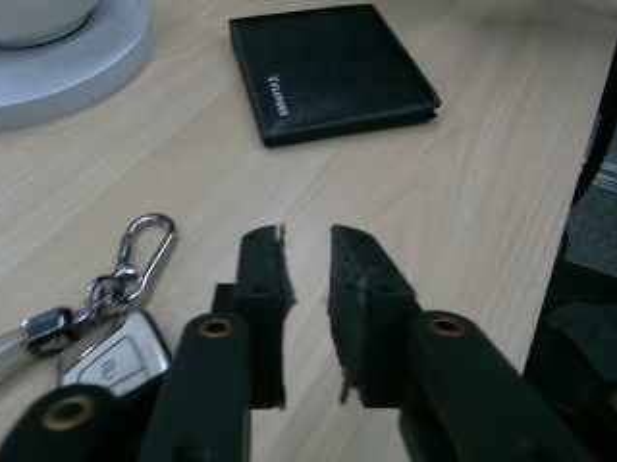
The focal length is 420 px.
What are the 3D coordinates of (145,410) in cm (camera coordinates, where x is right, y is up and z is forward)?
(-2.6, -2.9, 6.4)

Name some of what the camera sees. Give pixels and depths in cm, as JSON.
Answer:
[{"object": "shiny silver metal carabiner", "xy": [143, 253], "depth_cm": 17.5}]

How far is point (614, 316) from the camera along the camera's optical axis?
31.4 centimetres

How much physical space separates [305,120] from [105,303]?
0.132 meters

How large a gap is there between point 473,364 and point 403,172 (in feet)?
0.533

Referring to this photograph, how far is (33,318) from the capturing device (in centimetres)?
14.0

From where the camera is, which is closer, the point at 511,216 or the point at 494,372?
the point at 494,372

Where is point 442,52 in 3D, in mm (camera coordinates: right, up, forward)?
(88, 119, 286)

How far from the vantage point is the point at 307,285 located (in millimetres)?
172

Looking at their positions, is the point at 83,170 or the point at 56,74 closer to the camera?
the point at 83,170

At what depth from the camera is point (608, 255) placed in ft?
3.948

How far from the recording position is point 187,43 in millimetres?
277

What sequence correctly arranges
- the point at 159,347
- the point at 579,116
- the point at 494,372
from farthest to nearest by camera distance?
the point at 579,116, the point at 159,347, the point at 494,372

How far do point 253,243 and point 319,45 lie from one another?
7.88 inches

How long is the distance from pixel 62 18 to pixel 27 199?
118 mm

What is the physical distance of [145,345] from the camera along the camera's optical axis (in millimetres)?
136

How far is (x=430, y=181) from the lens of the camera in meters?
0.212

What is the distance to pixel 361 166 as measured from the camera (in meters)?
0.216
